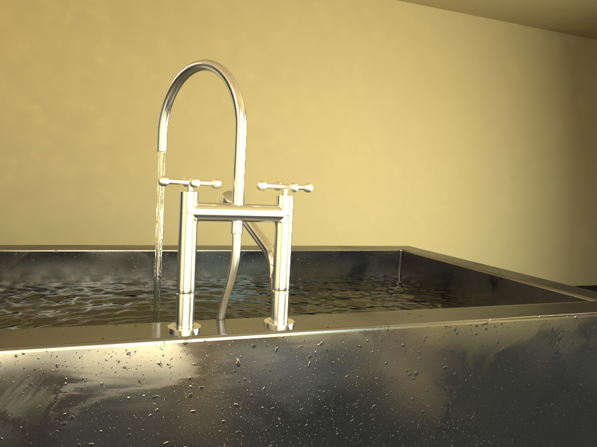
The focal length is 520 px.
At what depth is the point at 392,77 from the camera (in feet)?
15.3

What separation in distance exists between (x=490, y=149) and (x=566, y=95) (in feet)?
3.74

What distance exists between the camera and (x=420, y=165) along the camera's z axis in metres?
4.86

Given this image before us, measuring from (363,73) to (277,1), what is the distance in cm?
95

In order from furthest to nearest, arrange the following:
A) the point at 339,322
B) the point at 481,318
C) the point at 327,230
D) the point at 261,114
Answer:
the point at 327,230, the point at 261,114, the point at 481,318, the point at 339,322

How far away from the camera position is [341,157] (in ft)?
15.0

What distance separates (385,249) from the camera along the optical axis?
2.04 m

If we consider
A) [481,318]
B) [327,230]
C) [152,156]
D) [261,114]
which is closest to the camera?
[481,318]

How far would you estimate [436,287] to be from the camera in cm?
184

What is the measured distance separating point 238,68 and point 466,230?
8.84ft

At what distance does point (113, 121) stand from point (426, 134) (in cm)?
277

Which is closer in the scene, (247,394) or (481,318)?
(247,394)

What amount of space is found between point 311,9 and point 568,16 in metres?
2.46

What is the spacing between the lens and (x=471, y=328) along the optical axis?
995 millimetres

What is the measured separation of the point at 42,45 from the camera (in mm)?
3668

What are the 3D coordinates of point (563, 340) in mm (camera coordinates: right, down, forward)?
(555, 261, 1083)

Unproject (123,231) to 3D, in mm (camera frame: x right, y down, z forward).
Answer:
(-1342, 125, 3961)

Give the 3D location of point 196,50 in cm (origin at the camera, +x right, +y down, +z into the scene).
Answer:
(-80, -129, 404)

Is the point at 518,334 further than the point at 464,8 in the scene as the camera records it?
No

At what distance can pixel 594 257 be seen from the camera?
226 inches

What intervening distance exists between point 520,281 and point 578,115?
4.82m

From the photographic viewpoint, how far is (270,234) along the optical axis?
14.4 ft

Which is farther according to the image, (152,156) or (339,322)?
(152,156)
